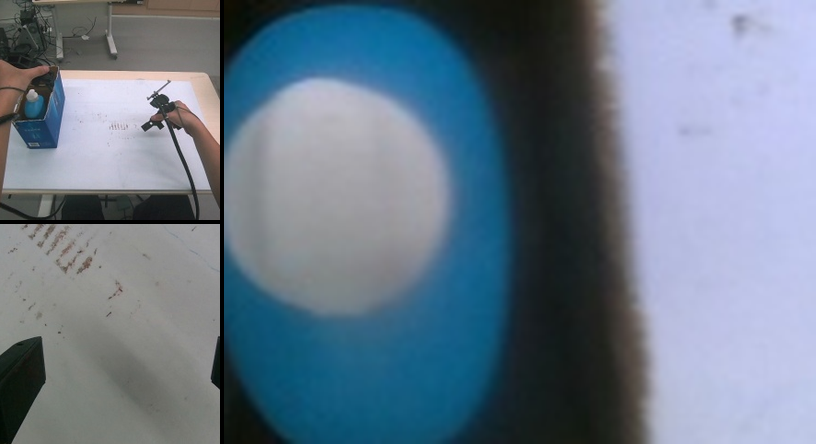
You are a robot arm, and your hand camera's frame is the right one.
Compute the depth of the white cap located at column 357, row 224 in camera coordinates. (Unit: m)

0.133 m

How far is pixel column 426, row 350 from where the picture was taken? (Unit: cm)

15.4 cm

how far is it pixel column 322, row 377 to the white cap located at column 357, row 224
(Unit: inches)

1.2 in

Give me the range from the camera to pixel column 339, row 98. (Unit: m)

0.131 m

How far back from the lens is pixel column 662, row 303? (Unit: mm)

338 mm

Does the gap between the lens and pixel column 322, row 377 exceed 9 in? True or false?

false

